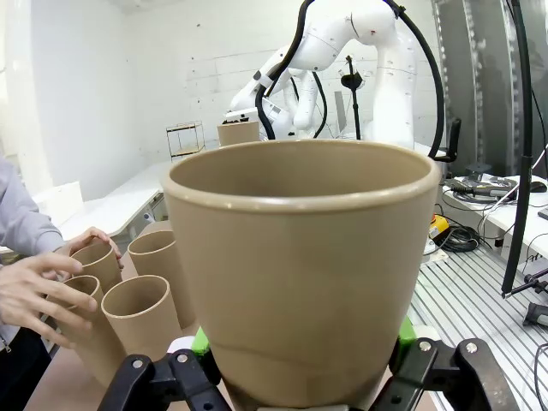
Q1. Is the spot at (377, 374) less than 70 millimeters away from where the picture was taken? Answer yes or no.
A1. no

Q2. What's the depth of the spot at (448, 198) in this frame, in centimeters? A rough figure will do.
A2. 104

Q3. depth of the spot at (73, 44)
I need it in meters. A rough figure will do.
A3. 1.78

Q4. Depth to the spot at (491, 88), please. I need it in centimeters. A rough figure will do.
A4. 283

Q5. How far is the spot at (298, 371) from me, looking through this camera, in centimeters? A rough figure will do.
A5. 8

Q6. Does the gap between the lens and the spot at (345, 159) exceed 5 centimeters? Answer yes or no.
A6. yes

